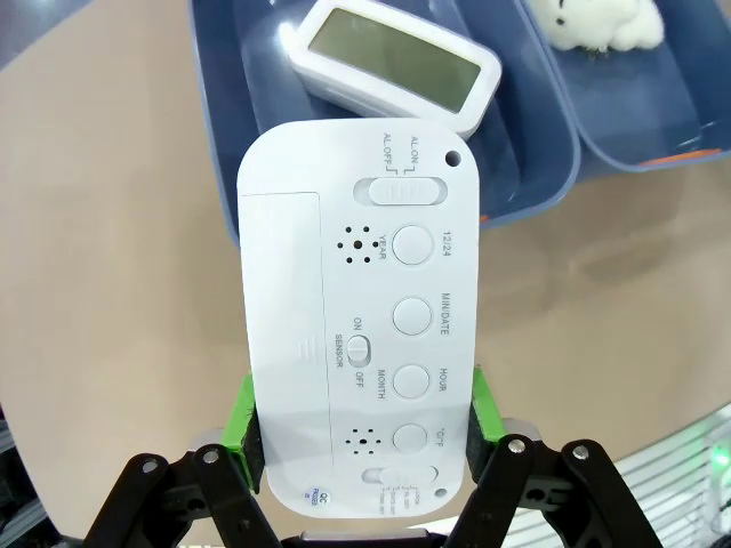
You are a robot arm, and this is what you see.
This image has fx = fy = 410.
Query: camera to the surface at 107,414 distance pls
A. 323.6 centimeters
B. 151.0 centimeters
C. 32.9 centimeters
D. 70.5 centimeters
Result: C
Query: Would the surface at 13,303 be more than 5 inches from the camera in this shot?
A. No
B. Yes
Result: B
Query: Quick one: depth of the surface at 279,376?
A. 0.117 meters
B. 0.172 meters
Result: A
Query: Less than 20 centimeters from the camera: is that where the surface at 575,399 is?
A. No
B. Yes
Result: A
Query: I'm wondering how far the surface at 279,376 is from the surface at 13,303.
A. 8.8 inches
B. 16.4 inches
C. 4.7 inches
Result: B
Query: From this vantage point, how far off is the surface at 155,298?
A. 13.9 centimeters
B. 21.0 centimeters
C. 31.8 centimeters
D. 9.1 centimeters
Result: C
